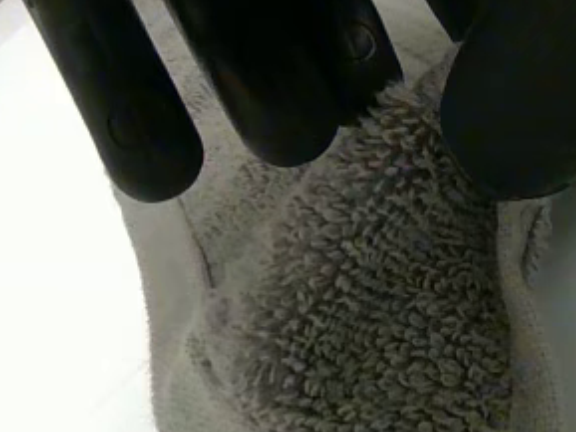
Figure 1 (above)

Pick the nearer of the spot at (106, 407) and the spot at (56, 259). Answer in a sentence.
Looking at the spot at (106, 407) and the spot at (56, 259), what sits nearer the lens is the spot at (106, 407).
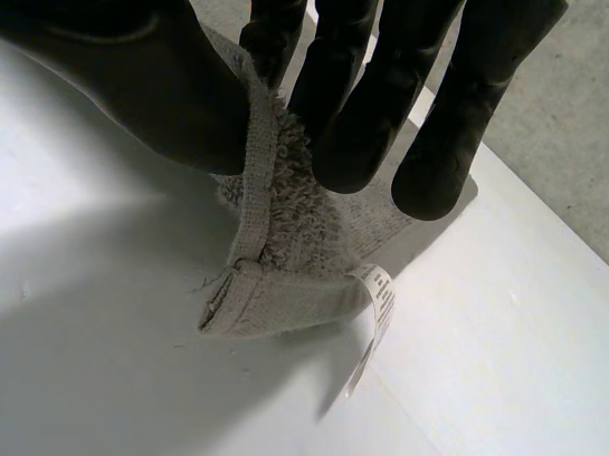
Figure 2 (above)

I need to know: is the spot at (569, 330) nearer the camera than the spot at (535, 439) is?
No.
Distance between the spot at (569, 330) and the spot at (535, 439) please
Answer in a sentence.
The direct distance between the spot at (569, 330) and the spot at (535, 439) works out to 6.1 inches.
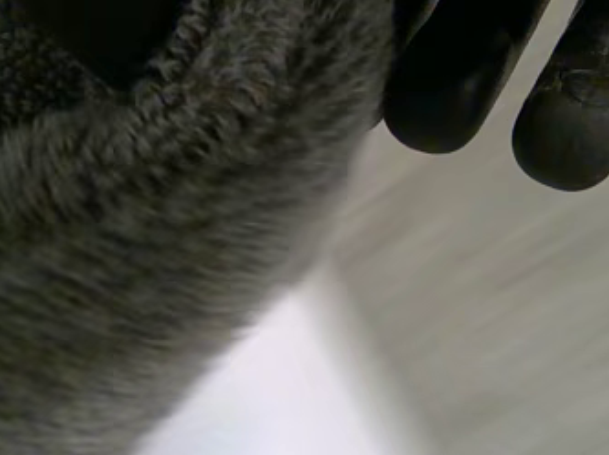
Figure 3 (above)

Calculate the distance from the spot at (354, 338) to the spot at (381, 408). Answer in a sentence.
Measured point to point, the spot at (354, 338) and the spot at (381, 408) are 2.6 inches apart.
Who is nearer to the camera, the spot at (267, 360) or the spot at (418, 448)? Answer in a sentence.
Comparing the spot at (267, 360) and the spot at (418, 448), the smaller distance from the camera belongs to the spot at (267, 360).
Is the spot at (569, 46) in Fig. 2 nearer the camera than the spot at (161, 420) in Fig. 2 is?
No.
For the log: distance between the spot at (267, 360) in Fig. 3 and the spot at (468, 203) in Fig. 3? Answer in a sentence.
From the spot at (267, 360) in Fig. 3 to the spot at (468, 203) in Fig. 3 it is 8.6 inches.
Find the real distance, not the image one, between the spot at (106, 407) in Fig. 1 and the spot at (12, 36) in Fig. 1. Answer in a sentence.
The spot at (106, 407) in Fig. 1 and the spot at (12, 36) in Fig. 1 are 14.1 inches apart.
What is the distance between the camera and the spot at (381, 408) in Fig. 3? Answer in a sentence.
The depth of the spot at (381, 408) in Fig. 3 is 24.9 inches.
